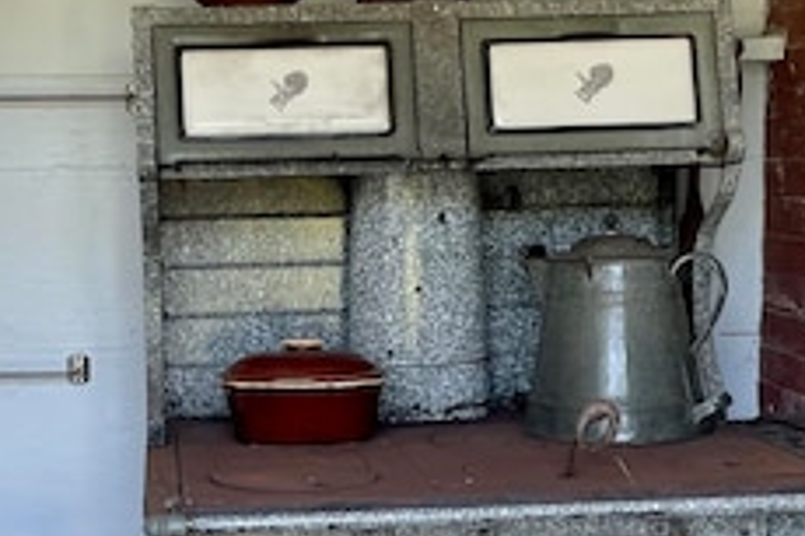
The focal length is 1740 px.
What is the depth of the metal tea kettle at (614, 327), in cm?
241.6
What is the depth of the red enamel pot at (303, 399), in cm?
246.3
